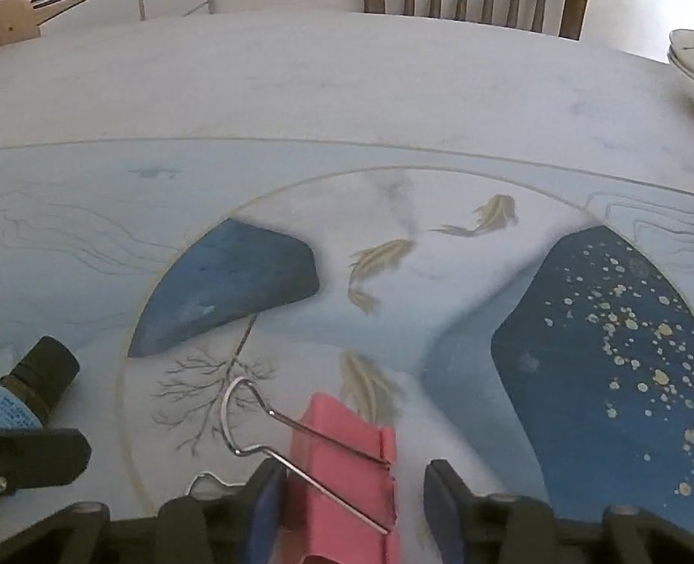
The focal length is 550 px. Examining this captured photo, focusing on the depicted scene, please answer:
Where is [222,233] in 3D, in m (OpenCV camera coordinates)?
(-0.059, -0.023, 0.256)

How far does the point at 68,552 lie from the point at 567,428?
0.158m

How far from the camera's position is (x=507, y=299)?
0.719 ft

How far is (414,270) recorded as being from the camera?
9.17 inches

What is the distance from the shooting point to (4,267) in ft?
0.832

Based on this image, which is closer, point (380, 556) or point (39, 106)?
point (380, 556)

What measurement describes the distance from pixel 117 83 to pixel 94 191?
0.174 metres

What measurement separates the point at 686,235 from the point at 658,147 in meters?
0.105

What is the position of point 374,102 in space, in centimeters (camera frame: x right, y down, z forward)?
(1.7, -12.1, 35.9)

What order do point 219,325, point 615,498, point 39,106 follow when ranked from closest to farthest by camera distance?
point 615,498 → point 219,325 → point 39,106

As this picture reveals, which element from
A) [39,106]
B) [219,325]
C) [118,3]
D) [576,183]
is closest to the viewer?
[219,325]

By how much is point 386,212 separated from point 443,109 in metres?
0.127

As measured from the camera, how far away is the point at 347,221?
0.851ft

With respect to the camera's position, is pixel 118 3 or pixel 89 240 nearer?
pixel 89 240

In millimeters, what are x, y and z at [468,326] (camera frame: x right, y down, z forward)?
(47, 17, 208)

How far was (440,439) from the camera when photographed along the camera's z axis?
0.171 metres

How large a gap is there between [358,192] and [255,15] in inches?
14.29

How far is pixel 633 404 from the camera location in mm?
178

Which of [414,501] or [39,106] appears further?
[39,106]

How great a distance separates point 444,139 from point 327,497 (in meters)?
0.249

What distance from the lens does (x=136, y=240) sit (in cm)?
25.8

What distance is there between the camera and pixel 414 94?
0.370m

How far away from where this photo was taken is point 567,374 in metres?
0.190
